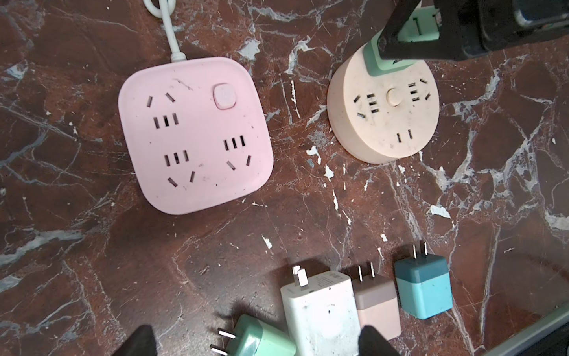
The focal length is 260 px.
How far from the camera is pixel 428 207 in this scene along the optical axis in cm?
28.9

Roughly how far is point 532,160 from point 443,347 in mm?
238

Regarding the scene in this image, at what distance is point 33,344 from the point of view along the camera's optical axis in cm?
16.0

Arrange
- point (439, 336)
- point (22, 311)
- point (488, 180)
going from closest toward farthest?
point (22, 311), point (439, 336), point (488, 180)

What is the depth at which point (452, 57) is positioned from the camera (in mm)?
154

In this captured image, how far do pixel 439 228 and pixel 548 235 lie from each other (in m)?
0.167

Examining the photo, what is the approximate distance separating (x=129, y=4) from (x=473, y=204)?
0.379 metres

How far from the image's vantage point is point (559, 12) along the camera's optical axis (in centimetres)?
12.6

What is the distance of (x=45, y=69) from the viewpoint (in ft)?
0.590

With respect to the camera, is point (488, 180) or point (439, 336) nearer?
point (439, 336)

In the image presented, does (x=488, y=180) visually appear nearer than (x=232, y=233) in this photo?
No

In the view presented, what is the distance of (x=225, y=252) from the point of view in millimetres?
212

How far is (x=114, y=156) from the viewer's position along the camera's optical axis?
190mm

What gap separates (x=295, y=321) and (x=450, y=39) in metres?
0.193

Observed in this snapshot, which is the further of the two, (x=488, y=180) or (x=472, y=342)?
(x=488, y=180)

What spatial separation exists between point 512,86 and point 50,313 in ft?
1.667

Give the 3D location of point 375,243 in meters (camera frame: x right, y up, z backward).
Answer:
(0.087, -0.060, -0.263)

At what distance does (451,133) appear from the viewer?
30.9cm

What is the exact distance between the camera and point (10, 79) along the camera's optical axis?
0.171m

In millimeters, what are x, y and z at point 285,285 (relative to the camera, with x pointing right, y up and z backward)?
(0, -88, -227)

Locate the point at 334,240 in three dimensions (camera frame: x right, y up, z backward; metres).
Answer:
(0.045, -0.055, -0.248)

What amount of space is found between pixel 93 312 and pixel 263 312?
0.128 meters

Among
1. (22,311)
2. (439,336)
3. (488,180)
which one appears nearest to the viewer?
(22,311)
